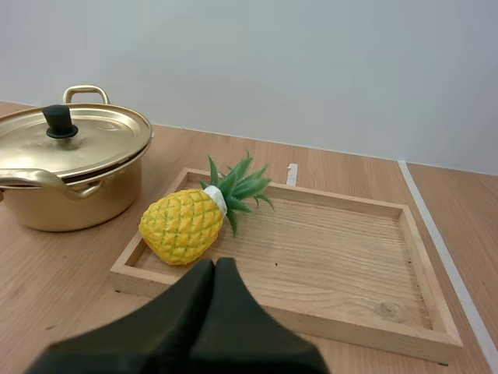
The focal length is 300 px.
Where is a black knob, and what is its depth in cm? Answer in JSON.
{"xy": [57, 114], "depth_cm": 28.3}
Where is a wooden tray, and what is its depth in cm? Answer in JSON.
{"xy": [334, 264], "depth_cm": 27.9}
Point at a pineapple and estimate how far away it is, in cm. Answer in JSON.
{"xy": [180, 225], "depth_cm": 23.3}
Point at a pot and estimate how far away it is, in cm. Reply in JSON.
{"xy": [80, 152], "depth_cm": 28.0}
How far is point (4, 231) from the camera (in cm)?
29.0
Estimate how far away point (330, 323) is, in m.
0.219
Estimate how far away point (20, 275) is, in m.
0.253
